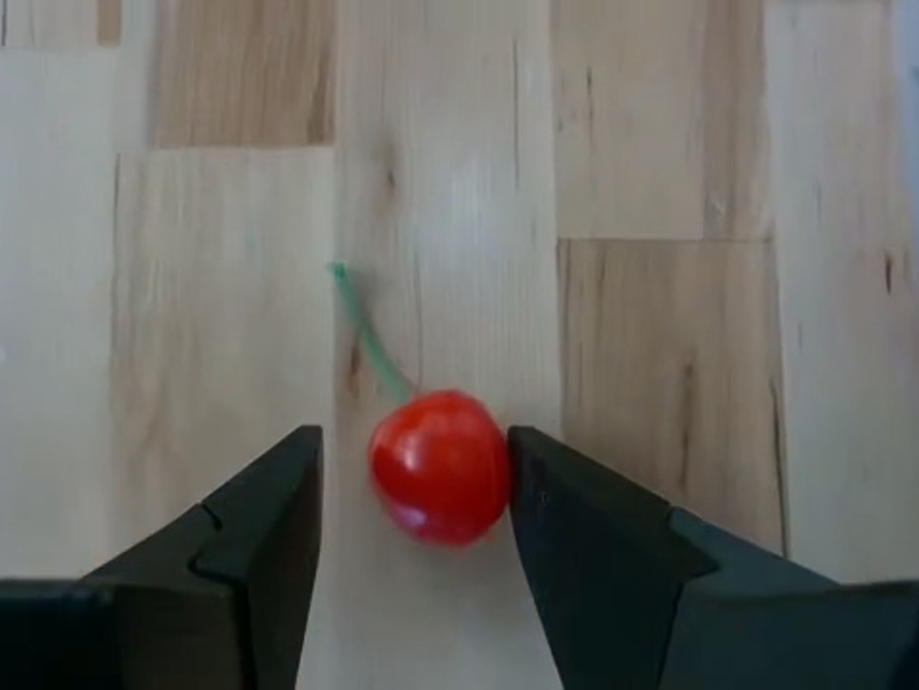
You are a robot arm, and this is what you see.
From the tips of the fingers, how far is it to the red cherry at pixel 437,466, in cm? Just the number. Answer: 0.8
